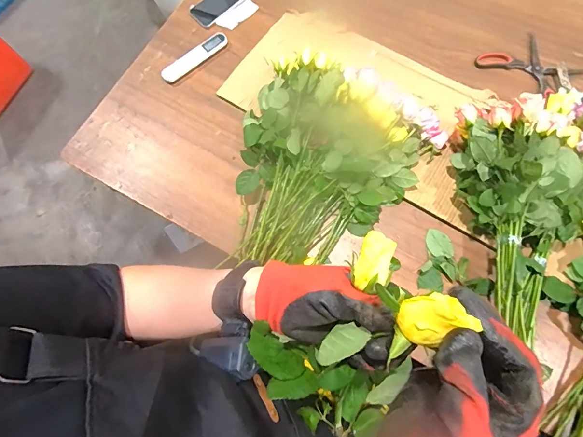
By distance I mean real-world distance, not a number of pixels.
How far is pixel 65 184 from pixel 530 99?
176.1 centimetres

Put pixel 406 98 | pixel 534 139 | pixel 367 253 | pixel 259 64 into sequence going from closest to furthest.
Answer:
pixel 367 253, pixel 534 139, pixel 406 98, pixel 259 64

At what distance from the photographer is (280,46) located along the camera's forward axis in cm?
80.5

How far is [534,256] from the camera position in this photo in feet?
1.96

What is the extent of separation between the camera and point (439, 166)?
0.69 meters

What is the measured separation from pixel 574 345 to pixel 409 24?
78.3 centimetres

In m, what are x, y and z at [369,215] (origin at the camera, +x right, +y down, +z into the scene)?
(0.157, -0.007, 0.657)

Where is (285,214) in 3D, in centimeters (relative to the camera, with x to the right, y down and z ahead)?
(-1.0, -0.8, 64.9)

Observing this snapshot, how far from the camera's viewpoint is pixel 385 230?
2.189ft

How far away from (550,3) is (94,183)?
176.9 centimetres

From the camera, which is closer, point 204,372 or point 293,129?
point 204,372

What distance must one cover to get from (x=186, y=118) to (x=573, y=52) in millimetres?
929

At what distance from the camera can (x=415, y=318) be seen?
0.694ft

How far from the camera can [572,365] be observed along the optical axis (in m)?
0.57

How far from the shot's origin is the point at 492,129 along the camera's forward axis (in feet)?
1.95

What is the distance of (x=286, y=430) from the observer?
405mm

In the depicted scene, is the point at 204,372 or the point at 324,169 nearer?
the point at 204,372

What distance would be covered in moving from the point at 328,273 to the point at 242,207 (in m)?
0.45

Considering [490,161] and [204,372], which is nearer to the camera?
[204,372]

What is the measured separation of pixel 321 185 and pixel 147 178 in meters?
0.39

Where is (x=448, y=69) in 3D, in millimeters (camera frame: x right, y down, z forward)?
(376, -357, 782)

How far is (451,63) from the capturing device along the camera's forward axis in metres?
0.78

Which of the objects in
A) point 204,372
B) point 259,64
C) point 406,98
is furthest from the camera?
point 259,64
